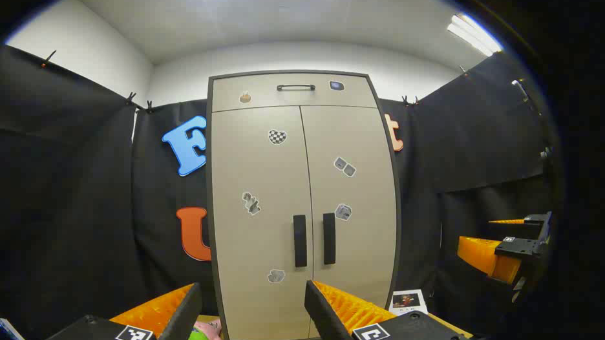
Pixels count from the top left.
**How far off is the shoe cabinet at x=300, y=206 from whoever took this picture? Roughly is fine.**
51 cm

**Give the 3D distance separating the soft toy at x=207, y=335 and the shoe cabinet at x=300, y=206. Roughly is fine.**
61 cm

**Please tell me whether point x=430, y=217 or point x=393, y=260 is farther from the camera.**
point x=430, y=217

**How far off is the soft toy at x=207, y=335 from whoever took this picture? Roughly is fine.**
43 cm

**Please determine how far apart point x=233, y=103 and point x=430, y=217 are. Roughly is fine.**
115 cm

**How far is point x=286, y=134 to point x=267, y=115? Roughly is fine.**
8 cm

